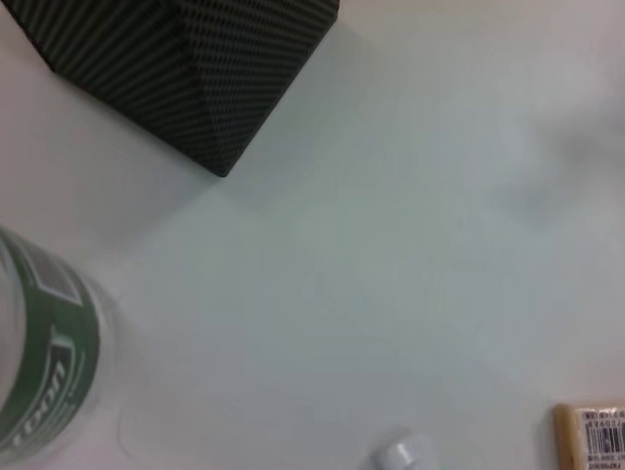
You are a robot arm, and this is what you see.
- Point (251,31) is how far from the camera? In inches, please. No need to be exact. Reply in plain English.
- Point (251,31) is at a depth of 6 inches.
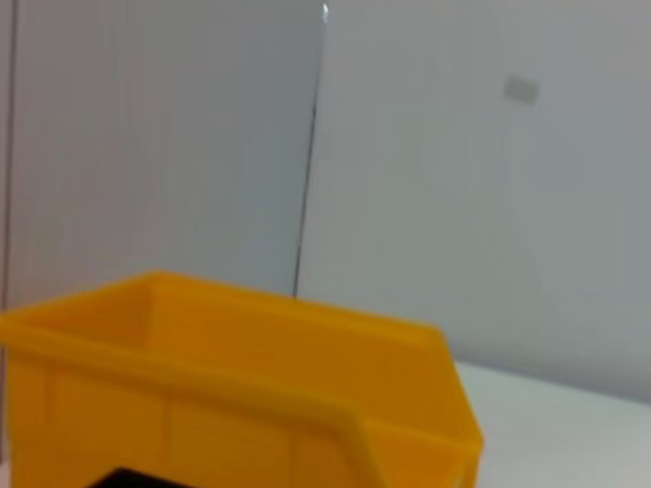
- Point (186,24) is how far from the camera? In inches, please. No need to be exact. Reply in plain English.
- Point (186,24) is at a depth of 25 inches.
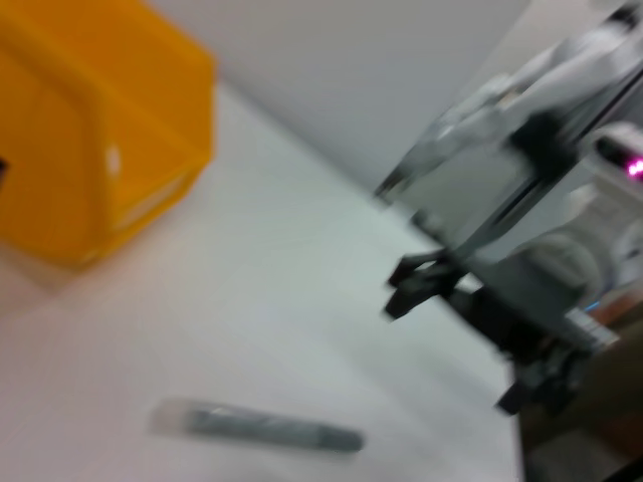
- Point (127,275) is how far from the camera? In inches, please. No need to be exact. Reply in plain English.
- Point (127,275) is at a depth of 15 inches.
